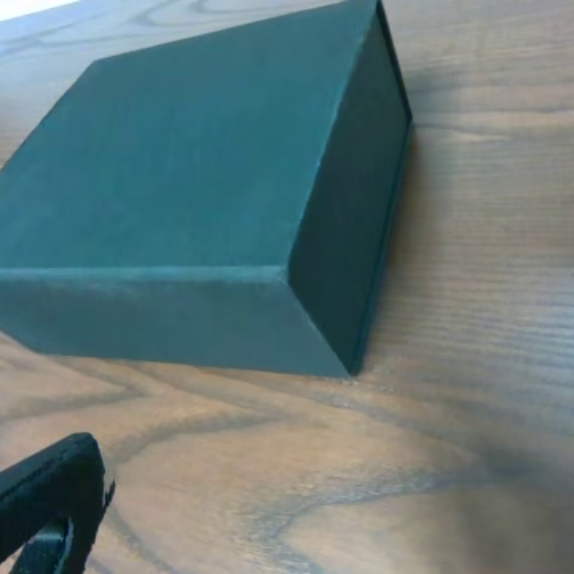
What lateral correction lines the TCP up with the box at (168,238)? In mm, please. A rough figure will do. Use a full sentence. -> With respect to the gripper tips, the lateral displacement of the box is 70 mm to the left.
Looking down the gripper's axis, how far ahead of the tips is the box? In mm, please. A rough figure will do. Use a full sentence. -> Ignoring sideways offset, the box is ahead of the fingertips along the gripper's pointing direction by 118 mm.
